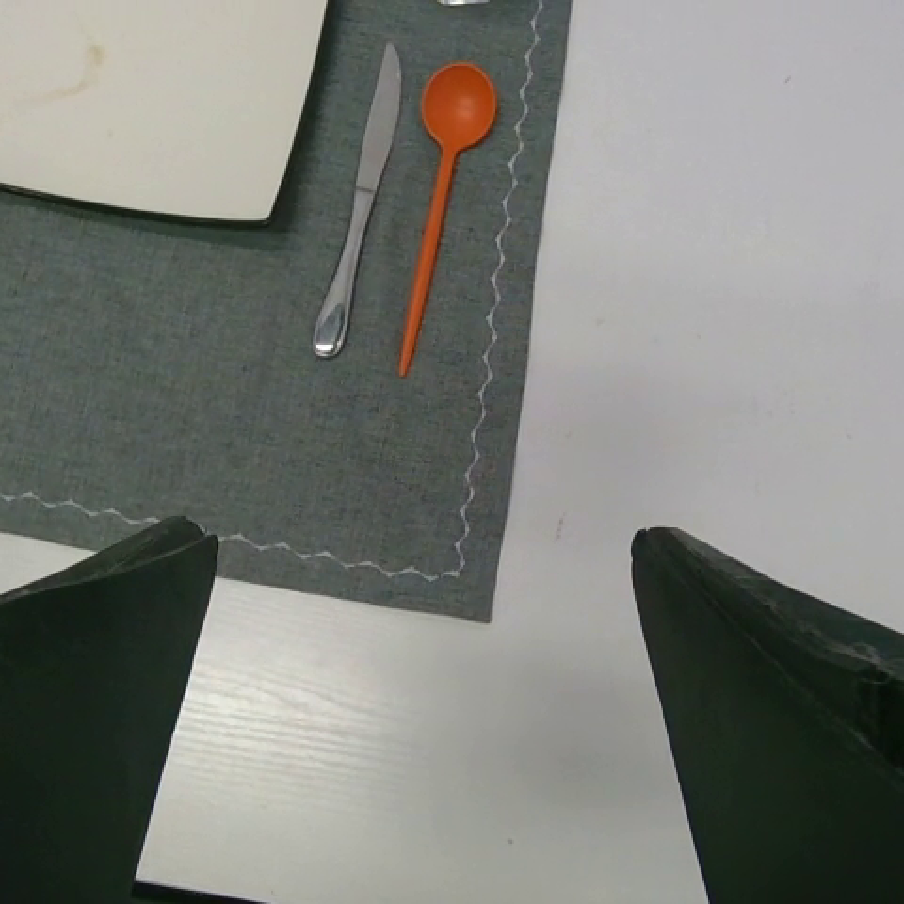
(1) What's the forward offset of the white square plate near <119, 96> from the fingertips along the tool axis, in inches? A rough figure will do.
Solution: 13
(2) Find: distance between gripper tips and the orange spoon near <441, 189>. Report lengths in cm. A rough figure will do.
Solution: 31
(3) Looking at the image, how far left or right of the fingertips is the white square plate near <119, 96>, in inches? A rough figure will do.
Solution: 7 left
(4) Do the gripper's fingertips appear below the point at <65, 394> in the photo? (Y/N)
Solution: Y
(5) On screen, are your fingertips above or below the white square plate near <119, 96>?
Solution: below
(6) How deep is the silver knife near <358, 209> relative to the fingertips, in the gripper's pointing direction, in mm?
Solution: 282
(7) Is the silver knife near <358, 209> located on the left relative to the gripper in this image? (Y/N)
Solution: Y
